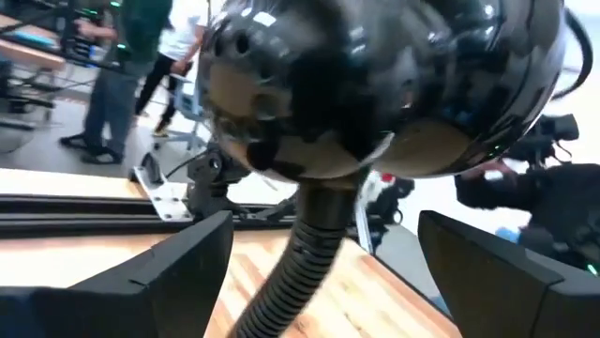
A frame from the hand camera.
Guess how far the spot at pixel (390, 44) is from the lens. 7.9 cm
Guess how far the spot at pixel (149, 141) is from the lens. 291.5 cm
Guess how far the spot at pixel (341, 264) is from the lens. 60.3 cm
